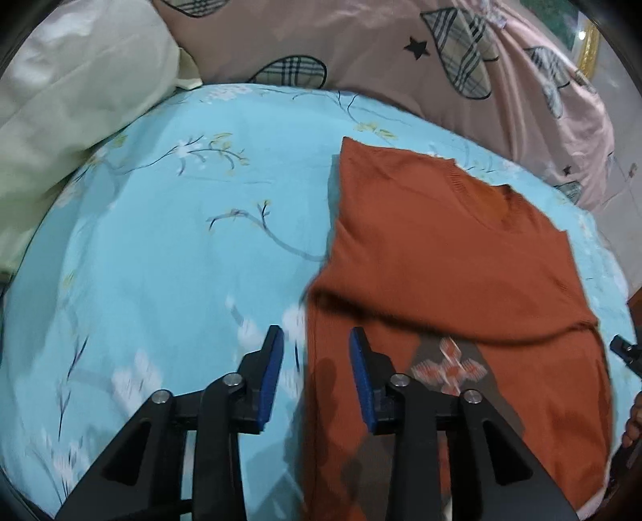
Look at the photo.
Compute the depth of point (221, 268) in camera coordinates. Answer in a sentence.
The camera depth at point (221, 268) is 17 centimetres.
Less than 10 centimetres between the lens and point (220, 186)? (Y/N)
N.
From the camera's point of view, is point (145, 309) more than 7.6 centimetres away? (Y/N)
Y.
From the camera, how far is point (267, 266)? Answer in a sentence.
The distance from the camera to point (267, 266) comes out to 18 centimetres.
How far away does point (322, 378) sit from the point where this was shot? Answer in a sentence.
Looking through the camera, point (322, 378) is about 14 centimetres away.
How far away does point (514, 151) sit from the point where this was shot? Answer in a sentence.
Point (514, 151) has a depth from the camera of 39 centimetres.
